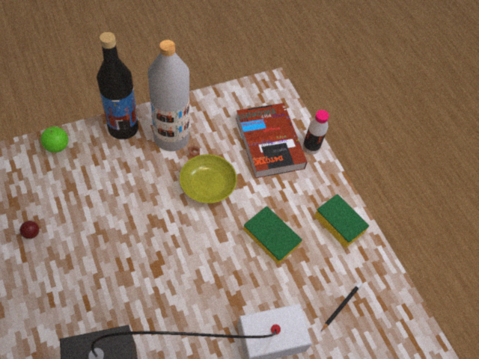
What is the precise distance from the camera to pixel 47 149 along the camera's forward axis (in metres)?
1.21

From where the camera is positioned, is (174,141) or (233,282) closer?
(233,282)

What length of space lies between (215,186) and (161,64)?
1.057 feet

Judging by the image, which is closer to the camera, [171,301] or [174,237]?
[171,301]

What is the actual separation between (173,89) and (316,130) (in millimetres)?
358

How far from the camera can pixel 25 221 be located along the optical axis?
1.11 meters

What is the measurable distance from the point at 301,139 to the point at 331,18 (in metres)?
1.89

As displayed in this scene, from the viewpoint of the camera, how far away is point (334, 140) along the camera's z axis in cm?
252.6

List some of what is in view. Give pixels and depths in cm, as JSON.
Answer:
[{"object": "ball", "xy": [29, 229], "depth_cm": 109.5}, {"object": "sponge", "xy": [341, 221], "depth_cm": 117.0}]

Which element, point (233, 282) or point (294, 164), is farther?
point (294, 164)

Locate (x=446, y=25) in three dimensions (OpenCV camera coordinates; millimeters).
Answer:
(1217, -905, 3038)

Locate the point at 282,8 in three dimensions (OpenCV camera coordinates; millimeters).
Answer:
(250, -992, 2994)

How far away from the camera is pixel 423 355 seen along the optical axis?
1.06 m

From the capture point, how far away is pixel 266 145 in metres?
1.27

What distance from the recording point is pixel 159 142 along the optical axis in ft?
4.12

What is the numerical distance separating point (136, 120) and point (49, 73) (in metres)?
1.55

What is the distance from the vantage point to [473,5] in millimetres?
3156

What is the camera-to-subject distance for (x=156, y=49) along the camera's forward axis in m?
2.74
